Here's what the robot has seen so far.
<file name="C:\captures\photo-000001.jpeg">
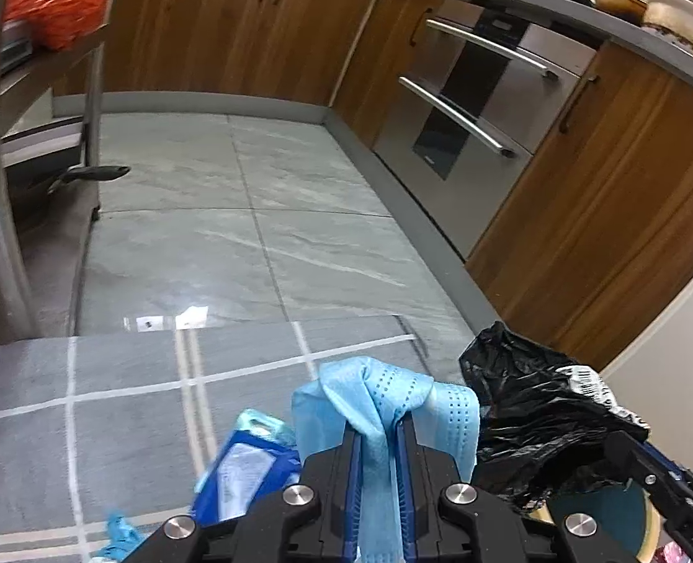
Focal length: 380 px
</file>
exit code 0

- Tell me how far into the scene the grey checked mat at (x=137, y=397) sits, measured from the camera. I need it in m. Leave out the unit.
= 0.296
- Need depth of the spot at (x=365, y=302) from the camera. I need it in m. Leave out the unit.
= 0.849
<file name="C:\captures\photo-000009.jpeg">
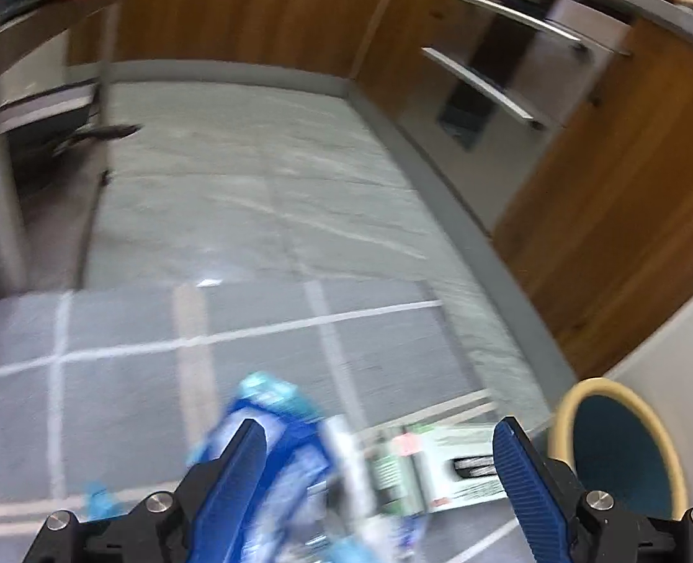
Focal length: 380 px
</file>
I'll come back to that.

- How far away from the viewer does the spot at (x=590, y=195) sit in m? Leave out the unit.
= 0.593
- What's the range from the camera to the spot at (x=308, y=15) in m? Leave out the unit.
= 1.228
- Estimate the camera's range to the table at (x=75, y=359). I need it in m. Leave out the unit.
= 0.248
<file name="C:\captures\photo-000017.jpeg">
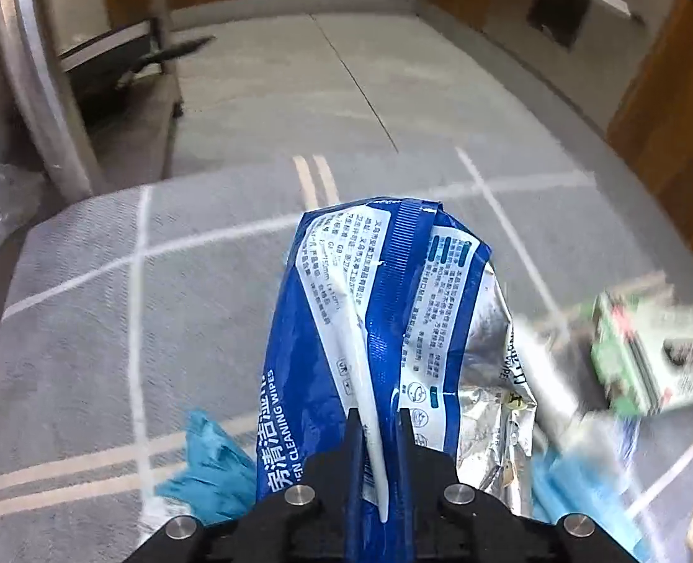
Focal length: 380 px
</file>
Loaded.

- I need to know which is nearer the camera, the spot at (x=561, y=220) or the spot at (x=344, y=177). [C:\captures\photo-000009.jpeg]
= spot at (x=561, y=220)
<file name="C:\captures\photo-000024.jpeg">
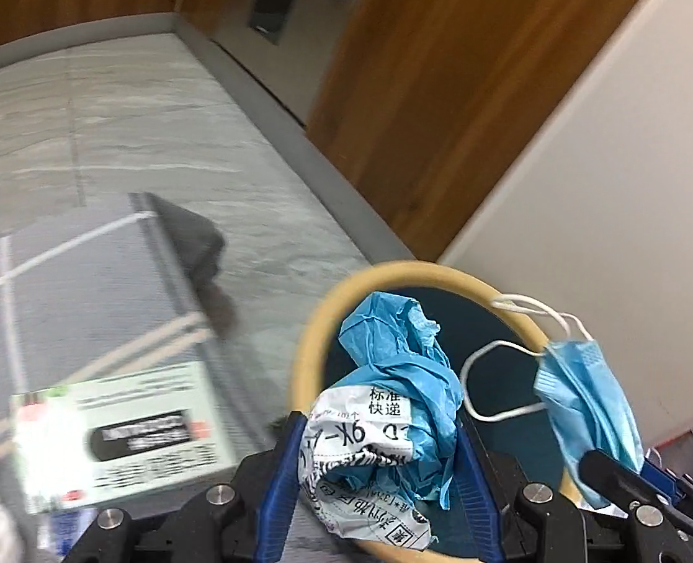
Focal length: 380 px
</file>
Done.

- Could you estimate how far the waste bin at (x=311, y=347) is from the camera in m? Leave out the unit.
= 0.238
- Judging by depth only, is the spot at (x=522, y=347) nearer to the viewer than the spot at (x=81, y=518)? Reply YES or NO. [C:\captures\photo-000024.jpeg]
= NO
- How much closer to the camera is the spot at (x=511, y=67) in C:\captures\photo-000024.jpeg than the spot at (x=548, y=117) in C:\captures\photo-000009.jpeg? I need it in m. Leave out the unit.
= 0.281
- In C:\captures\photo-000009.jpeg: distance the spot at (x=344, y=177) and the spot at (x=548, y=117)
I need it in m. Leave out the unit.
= 0.565
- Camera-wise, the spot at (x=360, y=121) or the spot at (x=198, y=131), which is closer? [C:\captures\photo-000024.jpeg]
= spot at (x=360, y=121)
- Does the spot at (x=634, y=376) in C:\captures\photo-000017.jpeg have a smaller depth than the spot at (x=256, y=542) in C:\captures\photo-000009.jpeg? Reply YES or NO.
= YES
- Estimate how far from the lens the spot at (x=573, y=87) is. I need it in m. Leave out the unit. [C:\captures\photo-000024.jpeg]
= 0.338
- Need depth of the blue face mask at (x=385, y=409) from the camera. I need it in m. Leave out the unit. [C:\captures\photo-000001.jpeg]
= 0.104
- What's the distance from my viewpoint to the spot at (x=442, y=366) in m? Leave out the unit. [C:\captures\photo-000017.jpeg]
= 0.118
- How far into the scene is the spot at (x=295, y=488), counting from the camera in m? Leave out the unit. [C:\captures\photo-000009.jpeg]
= 0.205
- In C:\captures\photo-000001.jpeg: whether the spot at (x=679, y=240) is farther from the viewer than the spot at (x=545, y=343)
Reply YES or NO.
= NO
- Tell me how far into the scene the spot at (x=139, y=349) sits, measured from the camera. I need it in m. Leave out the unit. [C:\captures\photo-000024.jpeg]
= 0.228
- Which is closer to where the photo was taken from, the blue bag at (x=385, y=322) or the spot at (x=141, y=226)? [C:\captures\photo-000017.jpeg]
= blue bag at (x=385, y=322)
